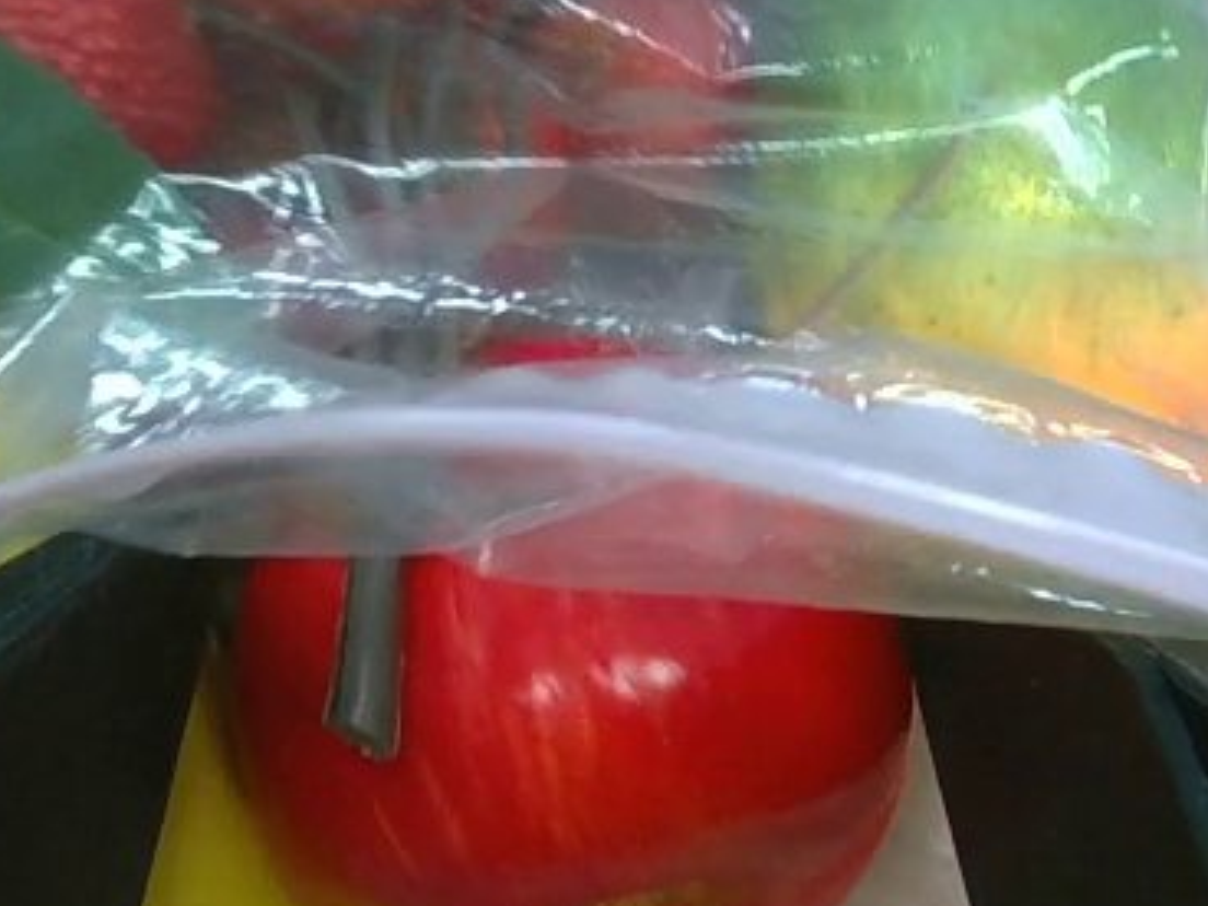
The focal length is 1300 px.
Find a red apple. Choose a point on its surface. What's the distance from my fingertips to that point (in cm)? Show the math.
Where the fingertips would meet: pixel (545, 501), depth ≈ 14.9 cm
Red apple: pixel (582, 756), depth ≈ 11.6 cm
Ahead = object depth − fingertip depth = 11.6 − 14.9 = -3.3 cm
Right of the fingertips ≈ 0.4 cm
Down from the fingertips ≈ 1.9 cm
Total distance = √(ahead² + right² + down²) = √((-3.3)² + 0.4² + 1.9²) = 3.8 cm
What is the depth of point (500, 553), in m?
0.118
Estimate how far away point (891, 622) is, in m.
0.134
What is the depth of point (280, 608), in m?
0.129
